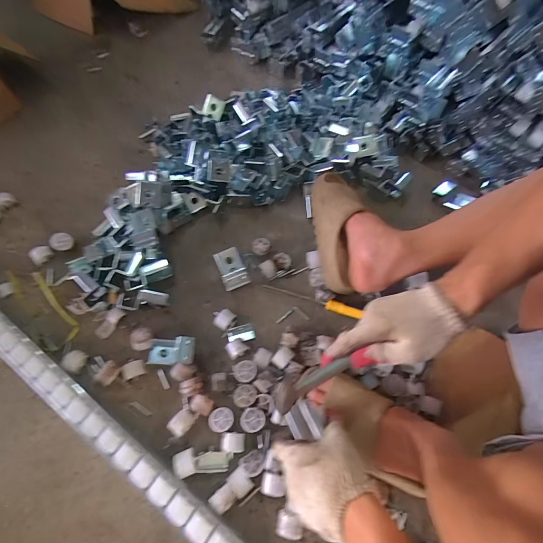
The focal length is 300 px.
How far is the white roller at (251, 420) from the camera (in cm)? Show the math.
Endpoints: (239, 420), (266, 420)
Actual size ~ 4.4 cm
Size in pixels = 266 - 239 = 27 px
Distance = focal length * actual size / size in pixels = 300 * 4.4 / 27 = 48.9 cm
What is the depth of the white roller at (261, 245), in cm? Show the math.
Endpoints: (251, 246), (271, 246)
Actual size ~ 4.1 cm
Size in pixels = 271 - 251 = 20 px
Distance = focal length * actual size / size in pixels = 300 * 4.1 / 20 = 61.5 cm
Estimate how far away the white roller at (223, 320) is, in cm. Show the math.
Endpoints: (213, 319), (236, 319)
Actual size ~ 4.3 cm
Size in pixels = 236 - 213 = 23 px
Distance = focal length * actual size / size in pixels = 300 * 4.3 / 23 = 56.1 cm
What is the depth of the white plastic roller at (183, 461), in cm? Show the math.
Endpoints: (183, 450), (183, 479)
Actual size ~ 4.4 cm
Size in pixels = 479 - 450 = 29 px
Distance = focal length * actual size / size in pixels = 300 * 4.4 / 29 = 45.5 cm
